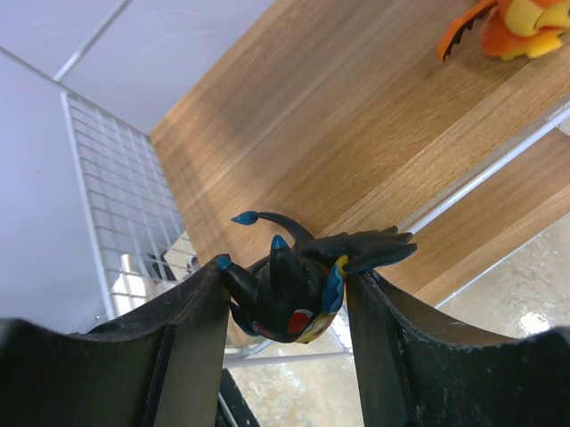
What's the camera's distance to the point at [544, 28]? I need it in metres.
It's roughly 0.133 m from the lens.
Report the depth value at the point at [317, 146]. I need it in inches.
The camera is 7.7 in from the point at [317, 146].
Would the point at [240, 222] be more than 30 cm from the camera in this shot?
No.
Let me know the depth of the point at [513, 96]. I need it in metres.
Its depth is about 0.152 m.
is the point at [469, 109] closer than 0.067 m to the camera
No.
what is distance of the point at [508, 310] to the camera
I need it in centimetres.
34.0 cm, roughly.
